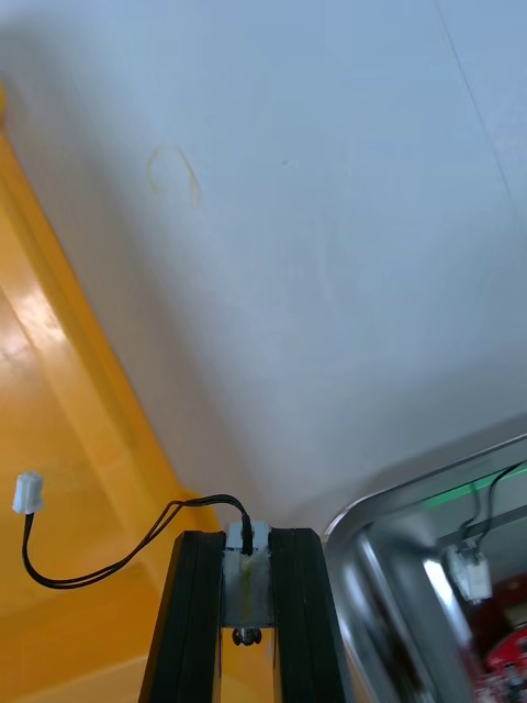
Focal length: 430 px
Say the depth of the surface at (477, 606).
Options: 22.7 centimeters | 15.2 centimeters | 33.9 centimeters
22.7 centimeters
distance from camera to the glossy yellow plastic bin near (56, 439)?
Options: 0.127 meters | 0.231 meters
0.231 meters
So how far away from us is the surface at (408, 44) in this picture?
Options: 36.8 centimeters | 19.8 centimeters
19.8 centimeters
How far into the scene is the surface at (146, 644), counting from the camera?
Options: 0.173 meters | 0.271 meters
0.173 meters
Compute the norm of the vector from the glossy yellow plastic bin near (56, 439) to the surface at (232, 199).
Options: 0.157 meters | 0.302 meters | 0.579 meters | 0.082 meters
0.157 meters
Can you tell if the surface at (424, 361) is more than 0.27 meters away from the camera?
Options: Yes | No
No
